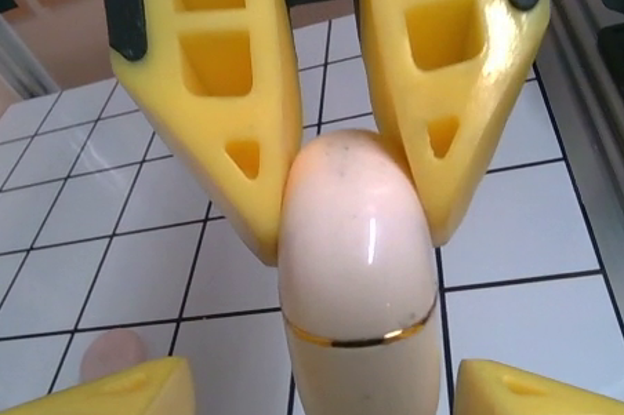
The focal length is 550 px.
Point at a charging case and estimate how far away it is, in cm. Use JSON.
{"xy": [358, 283], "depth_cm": 6.9}
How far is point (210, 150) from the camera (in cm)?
8.1
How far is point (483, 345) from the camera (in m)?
0.330
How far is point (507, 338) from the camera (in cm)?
32.8
